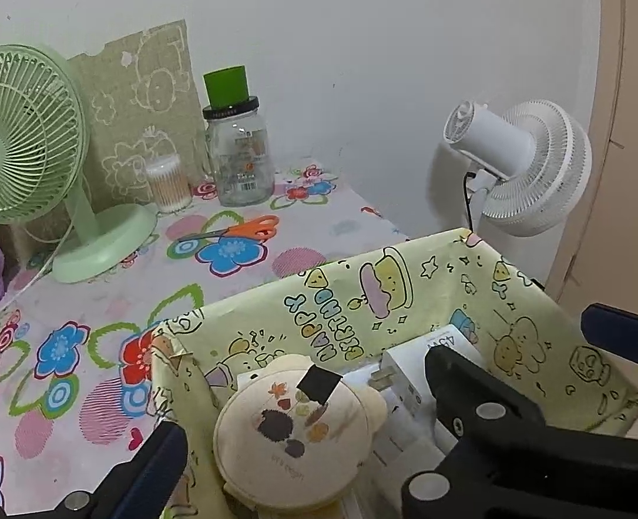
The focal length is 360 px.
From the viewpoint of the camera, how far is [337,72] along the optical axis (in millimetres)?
569

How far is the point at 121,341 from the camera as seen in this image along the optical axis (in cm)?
29.7

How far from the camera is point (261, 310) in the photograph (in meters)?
0.18

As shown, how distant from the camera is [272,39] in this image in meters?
0.50

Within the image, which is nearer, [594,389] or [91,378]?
[594,389]

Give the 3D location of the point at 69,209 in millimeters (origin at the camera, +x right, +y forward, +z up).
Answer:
(-329, 397, 82)

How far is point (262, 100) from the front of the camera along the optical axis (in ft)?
1.81

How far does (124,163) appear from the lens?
50.7 cm

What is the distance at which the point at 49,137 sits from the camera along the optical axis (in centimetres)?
26.8

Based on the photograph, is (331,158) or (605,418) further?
(331,158)

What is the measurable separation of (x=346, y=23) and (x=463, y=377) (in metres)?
0.62

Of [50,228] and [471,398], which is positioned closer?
[471,398]

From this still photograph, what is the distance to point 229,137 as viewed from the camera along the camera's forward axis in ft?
1.39

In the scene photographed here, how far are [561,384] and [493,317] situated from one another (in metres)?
0.06

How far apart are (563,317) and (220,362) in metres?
0.18

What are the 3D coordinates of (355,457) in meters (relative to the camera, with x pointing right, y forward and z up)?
(0.015, 0.131, -0.080)

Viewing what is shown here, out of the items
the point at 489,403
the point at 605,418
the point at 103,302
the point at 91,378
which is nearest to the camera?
the point at 489,403

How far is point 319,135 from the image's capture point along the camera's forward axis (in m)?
0.62

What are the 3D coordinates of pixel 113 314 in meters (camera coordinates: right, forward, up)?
(-0.215, 0.330, -0.049)

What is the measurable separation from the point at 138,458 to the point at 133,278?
340 millimetres

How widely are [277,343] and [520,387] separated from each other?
0.472ft

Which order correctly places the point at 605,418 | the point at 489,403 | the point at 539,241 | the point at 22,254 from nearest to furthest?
1. the point at 489,403
2. the point at 605,418
3. the point at 22,254
4. the point at 539,241

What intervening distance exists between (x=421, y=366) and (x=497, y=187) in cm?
54.0
